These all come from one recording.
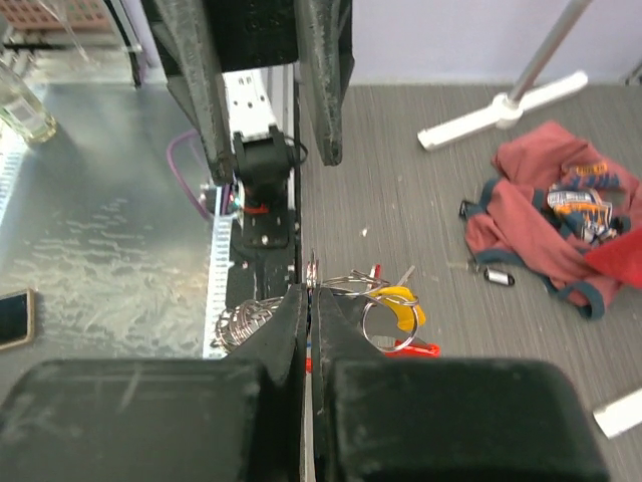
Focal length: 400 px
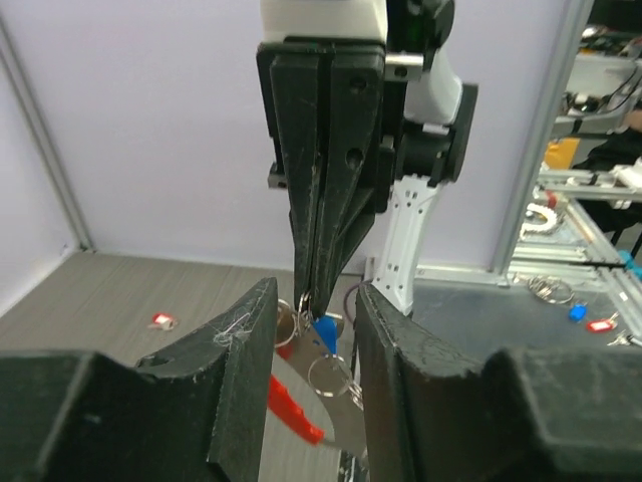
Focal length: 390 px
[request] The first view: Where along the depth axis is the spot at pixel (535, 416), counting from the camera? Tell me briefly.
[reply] It's roughly 1.2 inches from the lens.
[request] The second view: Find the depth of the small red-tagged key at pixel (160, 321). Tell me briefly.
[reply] Maybe 29.7 inches.
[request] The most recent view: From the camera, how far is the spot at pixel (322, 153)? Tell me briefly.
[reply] It's roughly 7.6 inches from the lens.
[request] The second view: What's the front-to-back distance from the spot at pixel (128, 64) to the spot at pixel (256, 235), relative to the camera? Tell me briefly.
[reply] My estimate is 7.0 inches.
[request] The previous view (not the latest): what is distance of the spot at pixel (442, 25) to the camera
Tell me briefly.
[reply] 28.4 inches from the camera.
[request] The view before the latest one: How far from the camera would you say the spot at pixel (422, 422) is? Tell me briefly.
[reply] The depth is 1.2 inches.
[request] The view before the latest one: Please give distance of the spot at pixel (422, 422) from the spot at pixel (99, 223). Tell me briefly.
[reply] Approximately 26.9 inches.
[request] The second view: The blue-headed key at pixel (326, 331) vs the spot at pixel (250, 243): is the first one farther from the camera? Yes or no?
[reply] no
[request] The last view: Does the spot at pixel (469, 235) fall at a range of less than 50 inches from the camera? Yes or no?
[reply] yes
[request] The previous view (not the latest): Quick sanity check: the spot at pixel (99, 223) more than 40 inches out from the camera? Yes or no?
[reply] no
